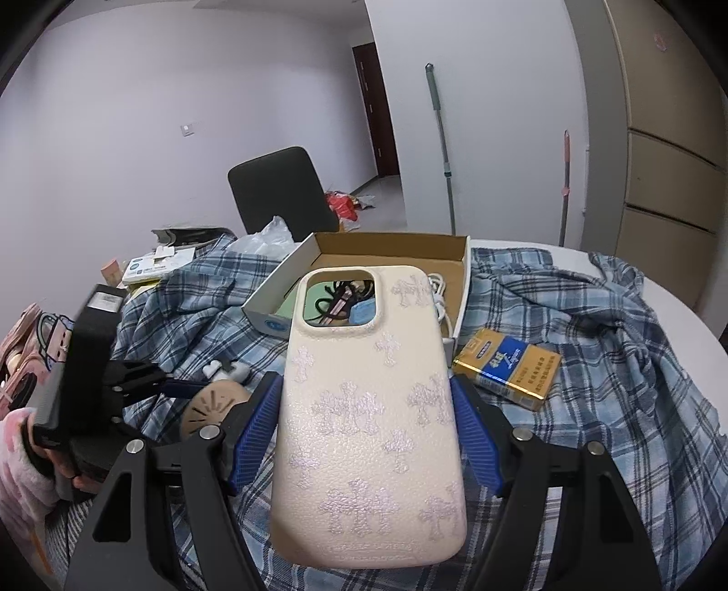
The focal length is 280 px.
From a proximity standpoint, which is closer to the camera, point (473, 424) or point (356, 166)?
point (473, 424)

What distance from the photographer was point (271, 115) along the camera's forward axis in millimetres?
1955

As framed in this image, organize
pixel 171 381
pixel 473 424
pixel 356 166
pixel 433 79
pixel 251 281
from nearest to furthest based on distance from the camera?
1. pixel 473 424
2. pixel 171 381
3. pixel 251 281
4. pixel 433 79
5. pixel 356 166

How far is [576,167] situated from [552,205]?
9.37 inches

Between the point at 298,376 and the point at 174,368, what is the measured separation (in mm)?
288

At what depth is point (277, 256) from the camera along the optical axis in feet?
1.532

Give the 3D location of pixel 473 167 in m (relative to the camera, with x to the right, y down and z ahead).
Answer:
(0.516, -0.635, 1.121)

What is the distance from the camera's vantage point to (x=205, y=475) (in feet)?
0.180

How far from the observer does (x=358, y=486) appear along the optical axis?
82 millimetres

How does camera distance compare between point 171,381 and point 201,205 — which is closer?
point 171,381

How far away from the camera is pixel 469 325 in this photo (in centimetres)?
28.2

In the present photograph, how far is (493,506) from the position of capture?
5.36 inches

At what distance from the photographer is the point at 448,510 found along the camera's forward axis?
0.239 ft

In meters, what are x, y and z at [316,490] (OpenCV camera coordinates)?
(-0.016, 0.065, 0.081)

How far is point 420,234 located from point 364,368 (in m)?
0.288

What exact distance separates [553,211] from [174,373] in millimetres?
1487

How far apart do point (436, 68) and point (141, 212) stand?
5.690ft

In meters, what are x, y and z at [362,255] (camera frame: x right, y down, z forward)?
(0.000, -0.073, 0.420)

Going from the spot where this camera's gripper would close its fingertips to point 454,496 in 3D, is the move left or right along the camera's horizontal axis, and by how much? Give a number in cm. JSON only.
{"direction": "right", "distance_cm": 3.1}

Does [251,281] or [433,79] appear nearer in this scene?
[251,281]

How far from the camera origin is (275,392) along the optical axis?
0.346 feet

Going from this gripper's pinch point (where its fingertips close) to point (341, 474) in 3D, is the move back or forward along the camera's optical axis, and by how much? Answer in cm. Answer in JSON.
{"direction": "back", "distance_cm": 4.4}

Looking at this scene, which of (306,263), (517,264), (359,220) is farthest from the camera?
(359,220)

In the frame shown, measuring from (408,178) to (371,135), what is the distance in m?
2.963

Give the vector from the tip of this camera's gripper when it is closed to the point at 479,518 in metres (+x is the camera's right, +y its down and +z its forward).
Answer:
(0.076, 0.105, 0.003)

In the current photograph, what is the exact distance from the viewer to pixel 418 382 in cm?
11.0

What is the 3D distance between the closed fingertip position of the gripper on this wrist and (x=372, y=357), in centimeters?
1.7
